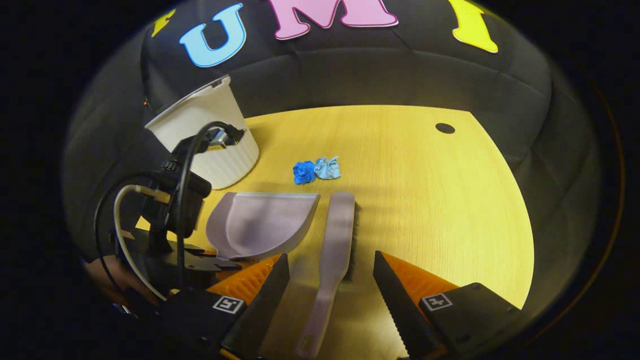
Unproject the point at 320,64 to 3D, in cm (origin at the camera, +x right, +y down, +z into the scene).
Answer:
(-0.2, -38.4, 42.9)

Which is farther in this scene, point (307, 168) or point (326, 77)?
point (326, 77)

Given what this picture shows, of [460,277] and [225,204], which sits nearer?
[460,277]

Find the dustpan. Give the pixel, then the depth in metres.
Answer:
(257, 224), 0.294 metres

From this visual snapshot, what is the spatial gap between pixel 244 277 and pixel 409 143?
40.5 centimetres

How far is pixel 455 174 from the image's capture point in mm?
279

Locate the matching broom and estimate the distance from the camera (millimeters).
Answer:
[336, 238], 203 millimeters

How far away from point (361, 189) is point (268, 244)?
18.8 centimetres

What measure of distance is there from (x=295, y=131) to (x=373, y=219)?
36.3 centimetres

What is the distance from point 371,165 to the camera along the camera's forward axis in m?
0.344

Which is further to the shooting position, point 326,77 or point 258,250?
point 326,77

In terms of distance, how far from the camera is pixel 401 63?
351mm

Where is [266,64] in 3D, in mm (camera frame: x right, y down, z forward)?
(-177, -430, 460)

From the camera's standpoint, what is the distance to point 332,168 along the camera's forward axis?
0.336 m

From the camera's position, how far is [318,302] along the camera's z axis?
0.146 m

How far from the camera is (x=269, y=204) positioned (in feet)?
1.050

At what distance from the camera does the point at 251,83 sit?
53.6cm

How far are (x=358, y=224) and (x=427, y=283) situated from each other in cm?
18.1

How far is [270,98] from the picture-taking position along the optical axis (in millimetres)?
590
